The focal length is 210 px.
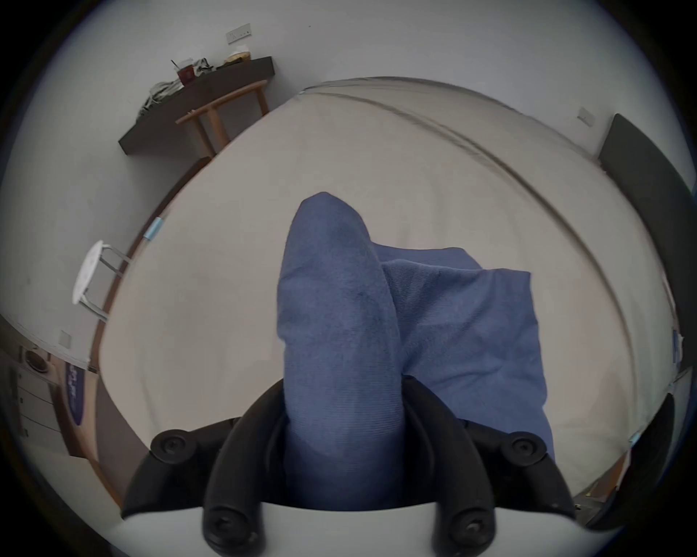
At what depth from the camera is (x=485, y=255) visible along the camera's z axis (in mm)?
194

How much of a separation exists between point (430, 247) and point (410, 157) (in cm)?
19.1

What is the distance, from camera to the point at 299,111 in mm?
490

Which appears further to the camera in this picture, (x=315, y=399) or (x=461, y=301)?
(x=461, y=301)

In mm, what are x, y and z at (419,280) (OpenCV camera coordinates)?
(59, 1, 166)

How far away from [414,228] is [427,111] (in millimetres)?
492

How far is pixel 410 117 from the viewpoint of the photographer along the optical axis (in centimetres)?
39.6

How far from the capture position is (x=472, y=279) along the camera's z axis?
17.8 cm

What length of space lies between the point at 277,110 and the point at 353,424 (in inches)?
33.25

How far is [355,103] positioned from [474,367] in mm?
709

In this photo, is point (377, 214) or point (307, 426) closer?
point (307, 426)

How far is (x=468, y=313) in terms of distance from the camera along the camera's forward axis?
0.540 ft

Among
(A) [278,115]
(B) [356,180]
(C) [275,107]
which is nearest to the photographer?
(B) [356,180]

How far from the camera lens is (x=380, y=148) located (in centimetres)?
31.2

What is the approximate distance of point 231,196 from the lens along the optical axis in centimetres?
28.2

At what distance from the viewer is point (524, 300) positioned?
6.68 inches

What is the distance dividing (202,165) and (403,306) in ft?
6.97

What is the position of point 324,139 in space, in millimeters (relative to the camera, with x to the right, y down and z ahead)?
(-49, -281, 350)

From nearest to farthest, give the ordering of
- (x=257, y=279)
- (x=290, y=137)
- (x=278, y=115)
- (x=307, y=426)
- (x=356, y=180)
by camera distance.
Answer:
(x=307, y=426) < (x=257, y=279) < (x=356, y=180) < (x=290, y=137) < (x=278, y=115)

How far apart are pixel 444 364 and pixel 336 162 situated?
1.028 feet

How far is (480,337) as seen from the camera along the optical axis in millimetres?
157

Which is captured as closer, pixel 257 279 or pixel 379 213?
pixel 257 279

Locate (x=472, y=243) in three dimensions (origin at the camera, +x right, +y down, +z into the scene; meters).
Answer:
(0.137, -0.040, 0.202)
